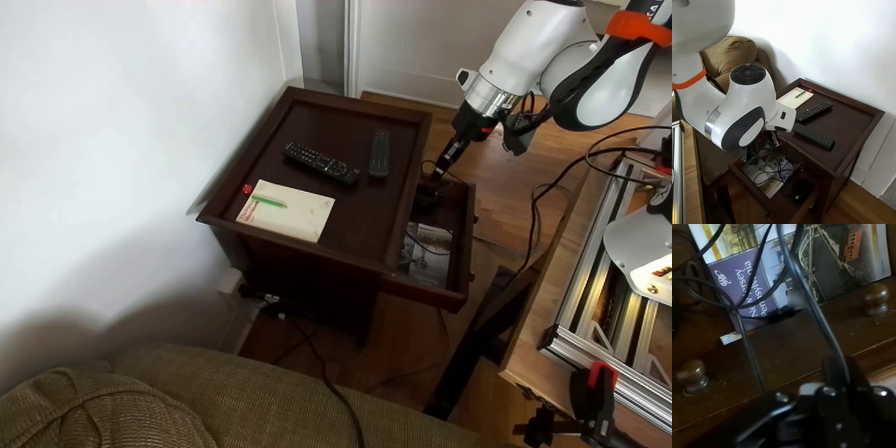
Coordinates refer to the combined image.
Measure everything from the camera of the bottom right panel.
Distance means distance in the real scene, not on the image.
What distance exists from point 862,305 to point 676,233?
0.211 m

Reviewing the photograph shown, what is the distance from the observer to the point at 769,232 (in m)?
0.365

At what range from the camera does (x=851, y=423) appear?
0.100 meters

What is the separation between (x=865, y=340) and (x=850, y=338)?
0.015 m

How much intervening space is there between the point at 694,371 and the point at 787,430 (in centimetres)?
18.6

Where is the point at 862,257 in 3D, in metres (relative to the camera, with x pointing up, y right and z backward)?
(0.098, 0.099, -0.410)

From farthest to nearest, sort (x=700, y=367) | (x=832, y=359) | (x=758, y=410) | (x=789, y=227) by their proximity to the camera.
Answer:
1. (x=789, y=227)
2. (x=700, y=367)
3. (x=832, y=359)
4. (x=758, y=410)

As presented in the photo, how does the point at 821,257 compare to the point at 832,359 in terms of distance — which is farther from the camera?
the point at 821,257

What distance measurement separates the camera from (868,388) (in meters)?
0.132

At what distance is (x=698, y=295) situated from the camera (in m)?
0.380

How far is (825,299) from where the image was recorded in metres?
0.425

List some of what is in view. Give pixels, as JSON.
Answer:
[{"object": "black cable", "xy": [816, 312]}]

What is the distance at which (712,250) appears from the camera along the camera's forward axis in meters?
0.359

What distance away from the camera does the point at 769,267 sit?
1.260 ft

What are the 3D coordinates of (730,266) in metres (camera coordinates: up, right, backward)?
(0.080, -0.061, -0.372)

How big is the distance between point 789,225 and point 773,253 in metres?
0.036

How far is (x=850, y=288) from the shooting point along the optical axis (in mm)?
427
